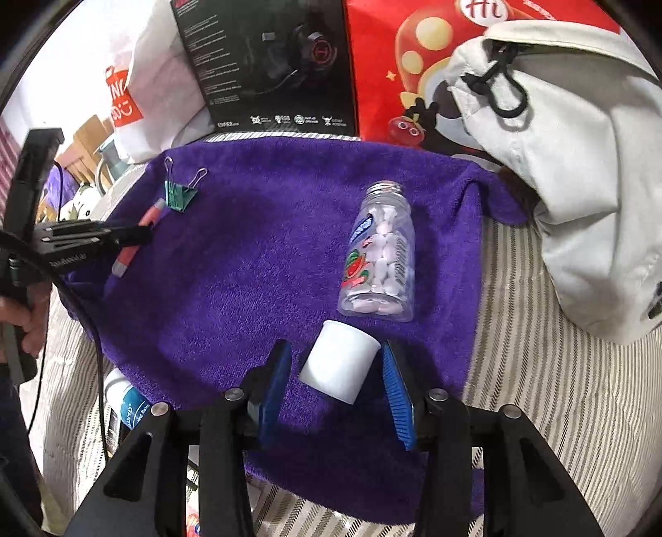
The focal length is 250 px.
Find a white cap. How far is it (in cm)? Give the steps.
Pixel: (339, 362)
Edges: (312, 347), (367, 373)
Span in the image = √((367 - 312)² + (373 - 347)²) = 61 px
Physical span ≈ 2.7 cm
Depth = focal length × physical span / span in the image = 250 × 2.7 / 61 = 11.1 cm
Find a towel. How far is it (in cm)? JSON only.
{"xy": [232, 289], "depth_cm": 15.7}
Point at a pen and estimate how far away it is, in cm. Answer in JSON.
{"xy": [126, 256], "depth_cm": 18.0}
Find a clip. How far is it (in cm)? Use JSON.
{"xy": [180, 198], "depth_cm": 19.9}
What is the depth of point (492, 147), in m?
0.104
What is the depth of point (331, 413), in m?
0.115
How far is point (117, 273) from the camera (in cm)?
17.5
